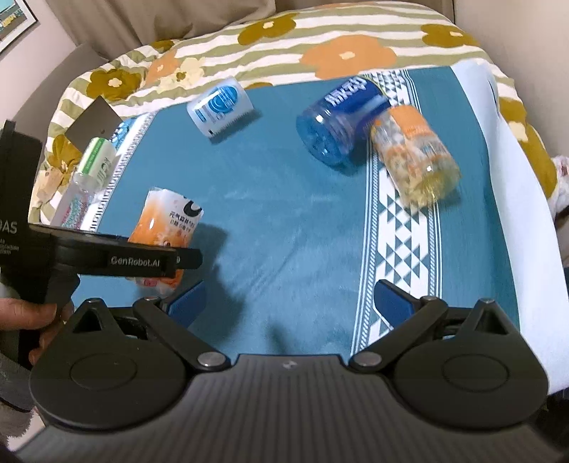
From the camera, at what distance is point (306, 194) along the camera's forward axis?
0.879 ft

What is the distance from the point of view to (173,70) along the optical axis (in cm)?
100.9

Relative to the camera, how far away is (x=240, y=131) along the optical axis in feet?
1.130

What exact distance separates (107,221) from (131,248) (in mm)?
271

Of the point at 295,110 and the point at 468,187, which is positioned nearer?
the point at 468,187

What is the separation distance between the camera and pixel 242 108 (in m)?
0.324

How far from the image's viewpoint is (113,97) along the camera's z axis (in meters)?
1.005

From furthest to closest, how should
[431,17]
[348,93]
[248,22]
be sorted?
[248,22], [431,17], [348,93]

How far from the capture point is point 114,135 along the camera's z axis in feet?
1.565

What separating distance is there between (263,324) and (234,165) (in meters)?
0.191

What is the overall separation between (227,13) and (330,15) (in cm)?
63.7

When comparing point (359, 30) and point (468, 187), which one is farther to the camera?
point (359, 30)

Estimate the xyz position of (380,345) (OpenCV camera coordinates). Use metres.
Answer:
(0.025, 0.033, 0.062)

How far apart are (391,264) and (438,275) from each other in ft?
0.143

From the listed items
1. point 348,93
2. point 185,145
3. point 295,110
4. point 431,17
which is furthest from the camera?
point 431,17

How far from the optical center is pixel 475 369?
43 millimetres

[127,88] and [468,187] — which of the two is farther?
[127,88]

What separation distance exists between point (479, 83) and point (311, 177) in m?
0.267

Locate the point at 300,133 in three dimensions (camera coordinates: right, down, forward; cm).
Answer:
(1.3, -9.0, 27.3)

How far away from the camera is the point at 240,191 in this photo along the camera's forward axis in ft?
0.965

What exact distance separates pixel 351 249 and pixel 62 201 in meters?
0.512

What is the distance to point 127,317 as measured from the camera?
0.250 feet

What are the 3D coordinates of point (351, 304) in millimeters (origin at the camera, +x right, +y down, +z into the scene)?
(52, 70, 205)
